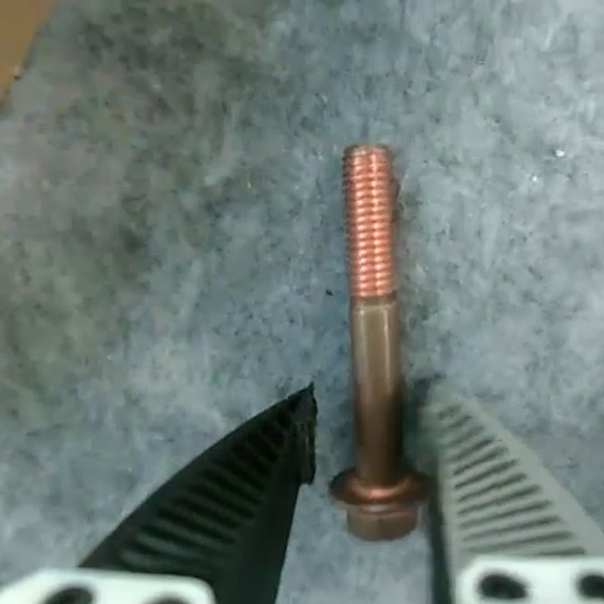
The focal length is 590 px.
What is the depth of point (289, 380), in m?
0.13
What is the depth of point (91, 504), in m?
0.14
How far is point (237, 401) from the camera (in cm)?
13.1
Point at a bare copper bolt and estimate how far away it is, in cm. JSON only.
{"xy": [374, 342], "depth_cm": 11.5}
